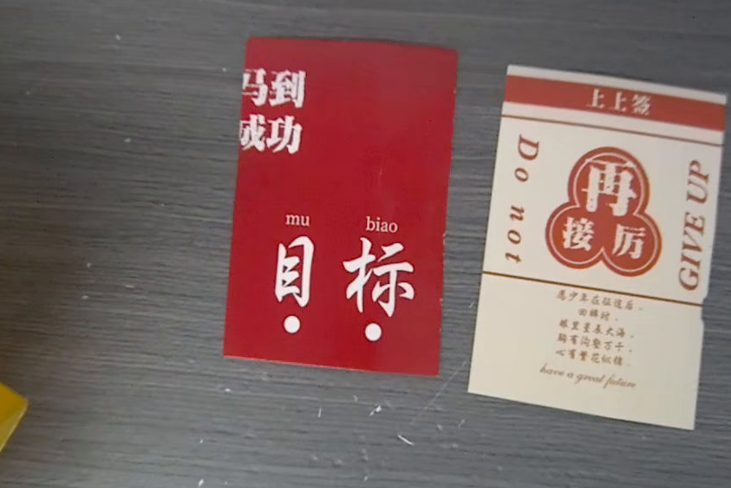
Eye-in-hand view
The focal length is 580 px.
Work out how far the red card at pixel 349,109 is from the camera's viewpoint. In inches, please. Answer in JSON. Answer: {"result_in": 10.6}
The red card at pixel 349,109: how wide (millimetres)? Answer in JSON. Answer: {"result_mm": 96}
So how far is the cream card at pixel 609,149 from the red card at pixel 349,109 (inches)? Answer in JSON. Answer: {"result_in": 4.7}
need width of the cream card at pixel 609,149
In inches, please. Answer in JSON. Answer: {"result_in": 3.9}
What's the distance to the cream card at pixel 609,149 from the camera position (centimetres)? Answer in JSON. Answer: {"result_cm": 26.1}
